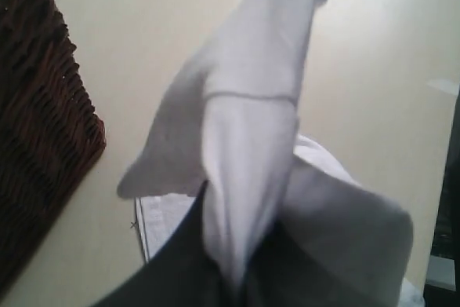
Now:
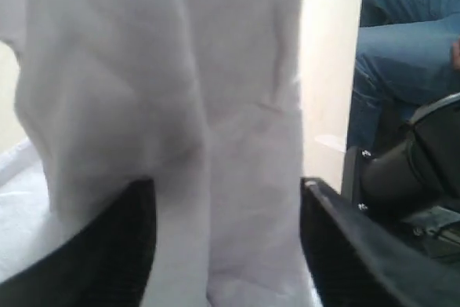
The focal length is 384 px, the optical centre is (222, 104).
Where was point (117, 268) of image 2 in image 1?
on the gripper
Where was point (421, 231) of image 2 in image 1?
out of view
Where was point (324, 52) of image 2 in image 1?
[441, 1]
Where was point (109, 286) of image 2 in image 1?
on the gripper
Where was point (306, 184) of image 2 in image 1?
on the gripper
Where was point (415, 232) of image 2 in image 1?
out of view
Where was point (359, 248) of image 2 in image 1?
on the gripper
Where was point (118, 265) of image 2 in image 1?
on the gripper
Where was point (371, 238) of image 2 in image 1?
on the gripper
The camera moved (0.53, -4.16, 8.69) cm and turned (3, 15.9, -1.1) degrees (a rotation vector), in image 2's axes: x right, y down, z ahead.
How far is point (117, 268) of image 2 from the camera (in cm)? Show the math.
Same point in image 1: it moves with the camera, so can't triangulate
Depth: about 8.4 cm
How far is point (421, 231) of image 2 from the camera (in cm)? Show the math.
Same point in image 1: out of view, so can't triangulate
Depth: about 44.0 cm
